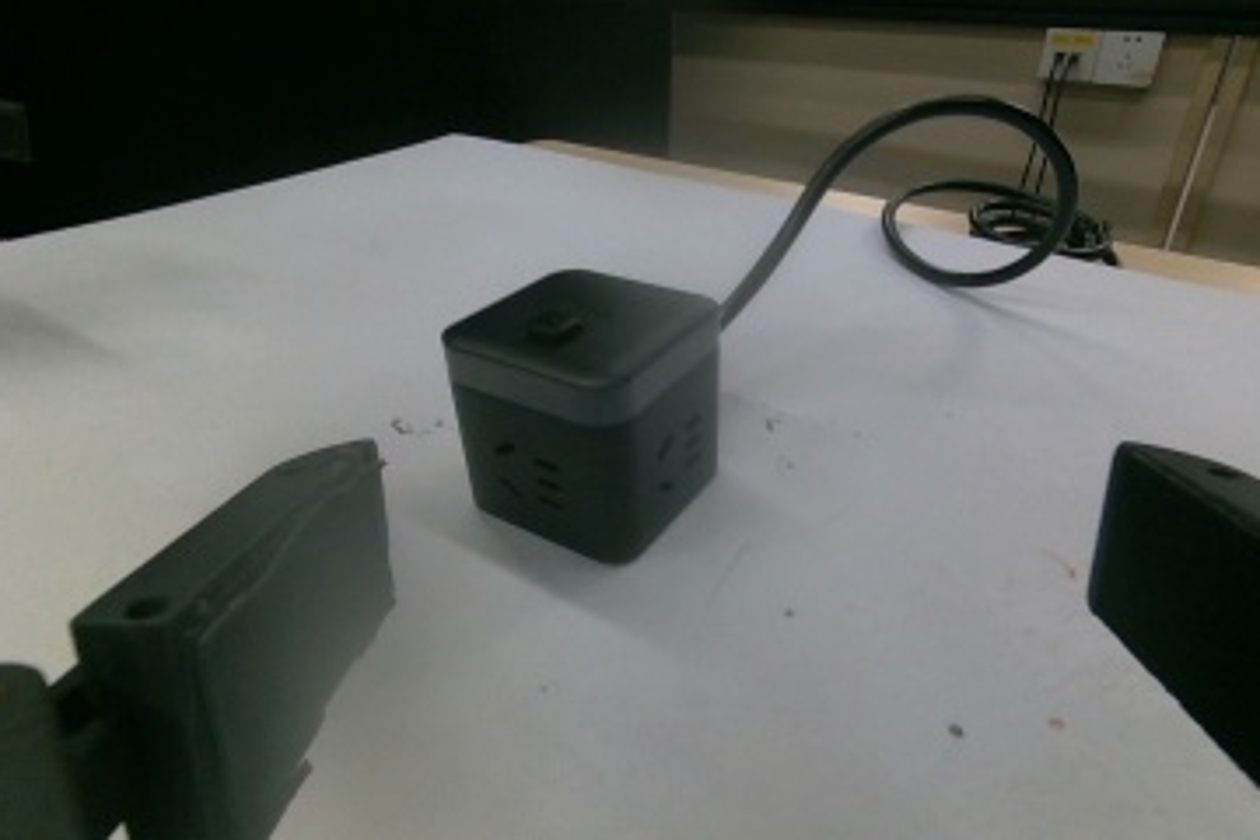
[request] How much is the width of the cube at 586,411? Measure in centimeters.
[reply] Best guess: 7.2 centimeters.
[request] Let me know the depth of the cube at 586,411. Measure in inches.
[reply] Approximately 7.1 inches.
